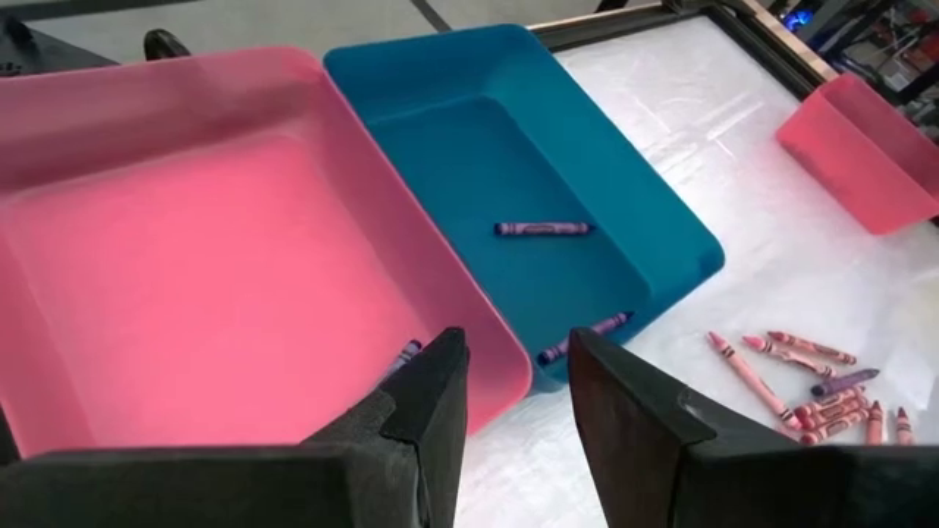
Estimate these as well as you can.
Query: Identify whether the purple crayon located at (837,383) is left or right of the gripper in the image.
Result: The answer is right.
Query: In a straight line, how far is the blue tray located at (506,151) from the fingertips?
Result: It's 0.325 m.
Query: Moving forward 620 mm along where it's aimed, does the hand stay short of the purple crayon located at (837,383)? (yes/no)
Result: no
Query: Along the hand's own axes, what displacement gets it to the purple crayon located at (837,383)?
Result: Go 0.307 m to the right, 0.178 m down and 0.257 m forward.
